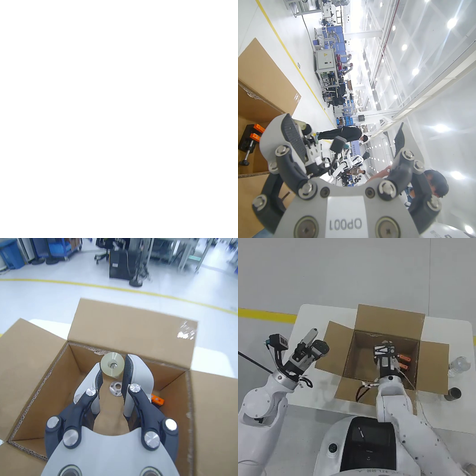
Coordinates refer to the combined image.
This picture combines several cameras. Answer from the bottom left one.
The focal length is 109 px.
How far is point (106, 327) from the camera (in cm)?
27.0
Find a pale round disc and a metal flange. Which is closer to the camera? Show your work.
Pale round disc: pixel (112, 370), depth ~ 12.1 cm
Metal flange: pixel (116, 388), depth ~ 36.4 cm
Comparison: 12.1 < 36.4
Closer: pale round disc
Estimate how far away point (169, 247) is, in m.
2.396
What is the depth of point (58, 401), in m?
0.292
